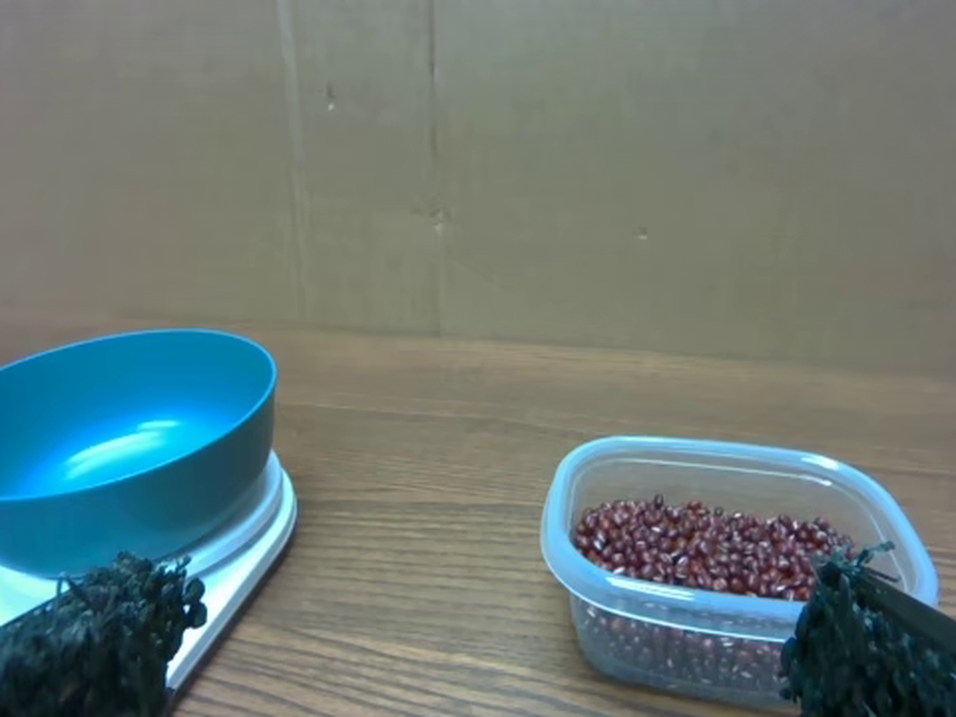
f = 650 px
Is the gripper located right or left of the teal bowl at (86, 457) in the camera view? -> Right.
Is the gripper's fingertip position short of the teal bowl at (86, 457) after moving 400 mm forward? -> Nope.
